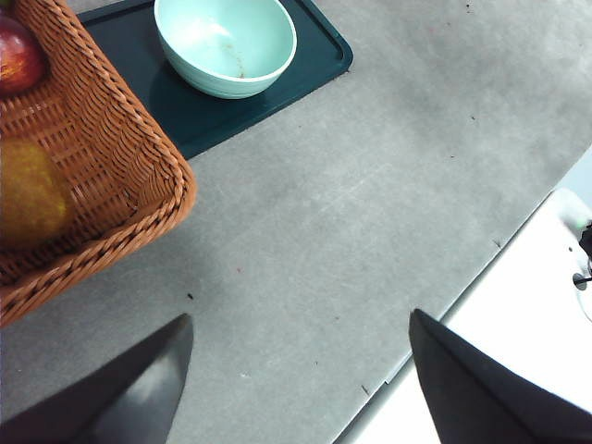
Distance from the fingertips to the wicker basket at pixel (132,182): two hundred forty-four millimetres.
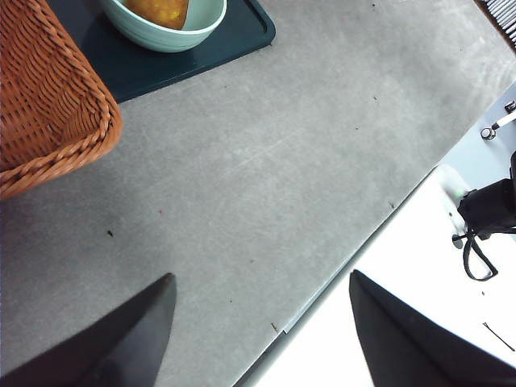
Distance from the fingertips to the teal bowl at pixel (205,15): three hundred thirty-four millimetres.
